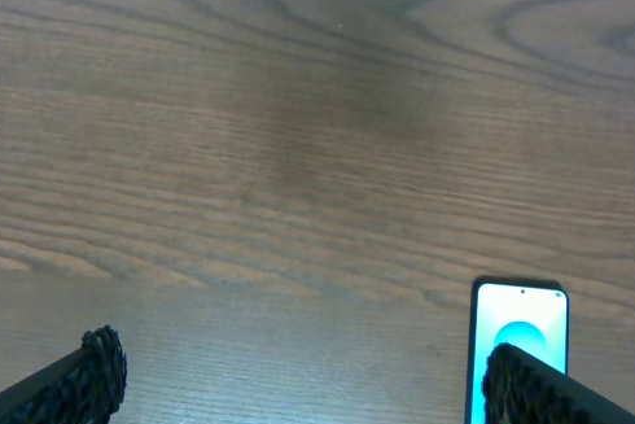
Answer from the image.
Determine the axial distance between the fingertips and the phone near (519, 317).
~7.4 inches

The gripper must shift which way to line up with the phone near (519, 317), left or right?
Right

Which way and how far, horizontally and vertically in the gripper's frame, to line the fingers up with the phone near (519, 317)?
6.6 inches right / 5.4 inches down

